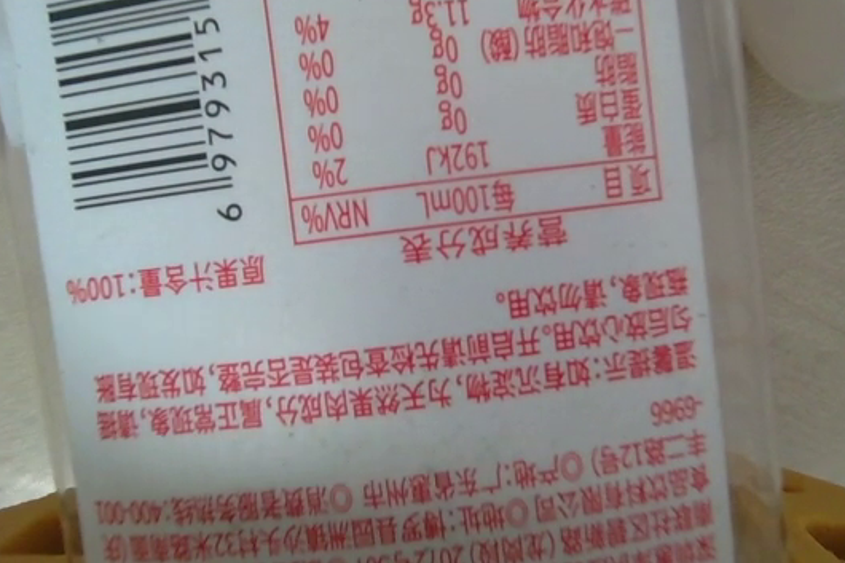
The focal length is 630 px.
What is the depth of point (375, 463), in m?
0.05
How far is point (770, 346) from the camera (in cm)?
12.1
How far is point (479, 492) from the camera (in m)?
0.05
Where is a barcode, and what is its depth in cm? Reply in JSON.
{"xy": [125, 8], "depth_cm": 5.0}
